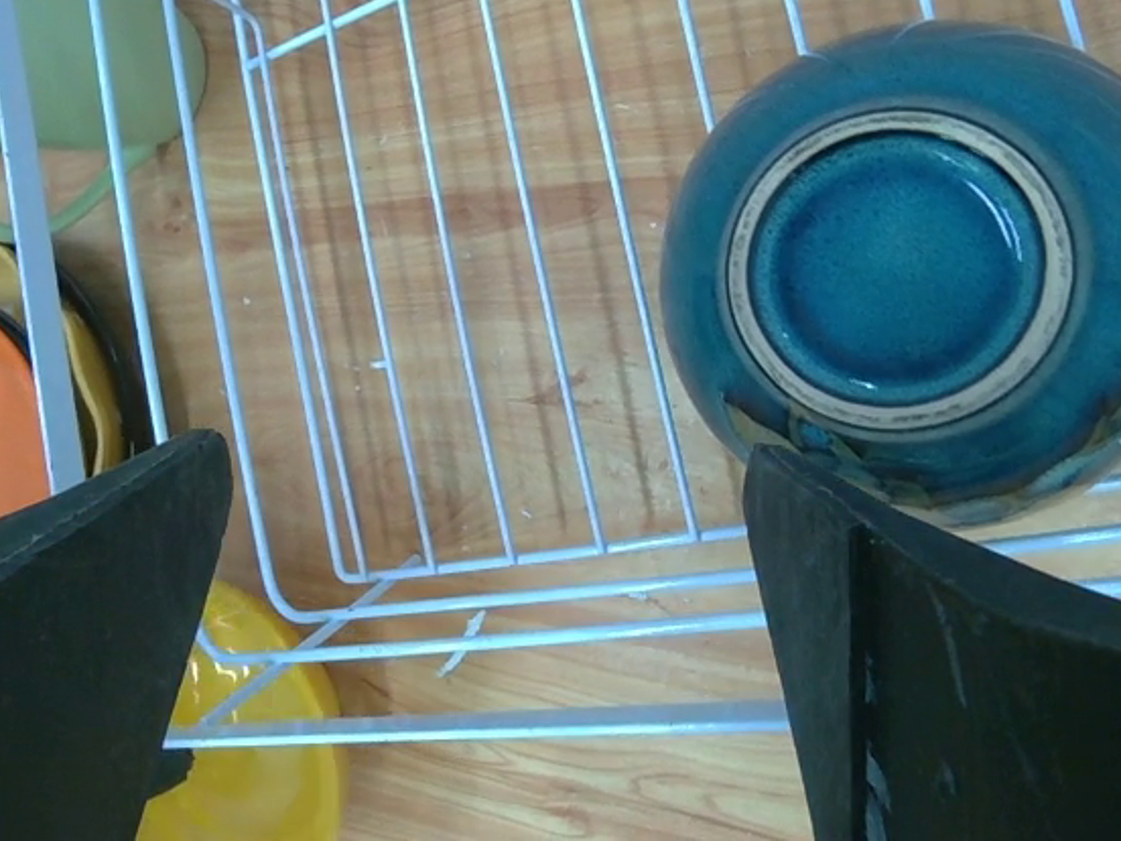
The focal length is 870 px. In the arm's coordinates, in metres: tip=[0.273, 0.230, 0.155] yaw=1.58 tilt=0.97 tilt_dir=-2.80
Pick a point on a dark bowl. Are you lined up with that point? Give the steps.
Dark bowl: at (933, 263)
Going straight down, the gripper lands at: (695, 412)
Offset right in the picture ≈ 0.069 m
Offset up in the picture ≈ 0.033 m
Picture right, in the arm's axes = (cos(yaw), sin(yaw)) = (cos(1.58), sin(1.58)) = (-0.009, 1.000)
Picture up, in the arm's axes = (-sin(yaw), cos(yaw)) = (-1.000, -0.009)
Move = offset right · picture right + offset up · picture up = 0.069 · (-0.009, 1.000) + 0.033 · (-1.000, -0.009) = (-0.034, 0.069) m
Target = tip + move = (0.273, 0.230) + (-0.034, 0.069) = (0.239, 0.299) m
Length of the move = √((-0.034)² + 0.069²) = 0.077 m
Lined up (within 0.02 m)? 0.077 ≥ 0.02, so no
